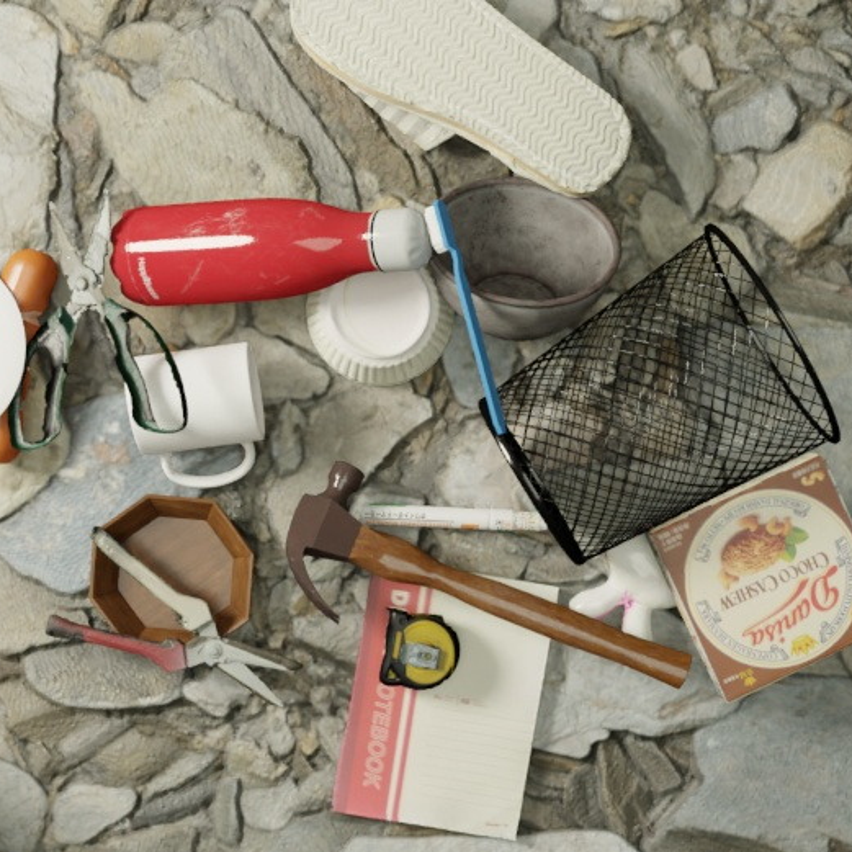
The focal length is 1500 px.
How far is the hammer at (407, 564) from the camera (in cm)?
114.6
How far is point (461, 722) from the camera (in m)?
1.191
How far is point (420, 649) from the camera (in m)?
1.151
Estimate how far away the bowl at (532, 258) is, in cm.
111.6
